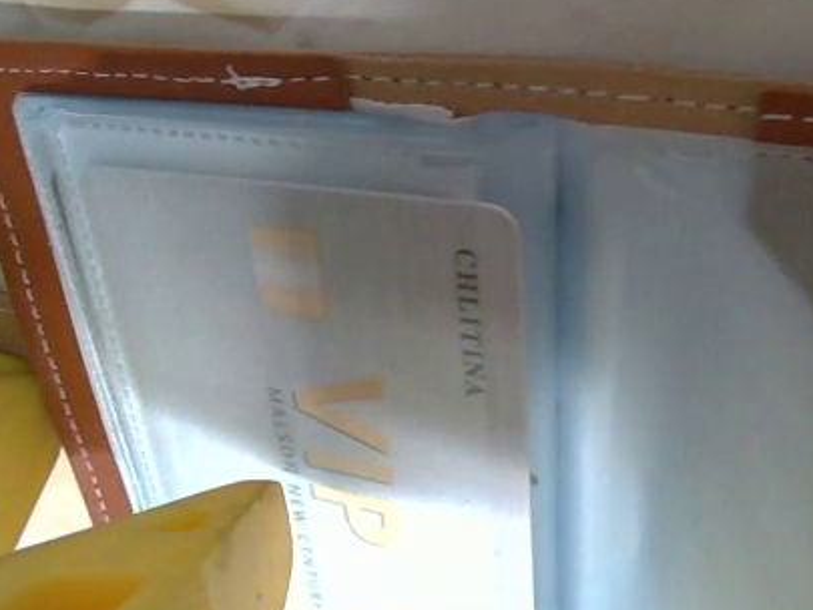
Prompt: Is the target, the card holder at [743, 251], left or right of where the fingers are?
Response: Right

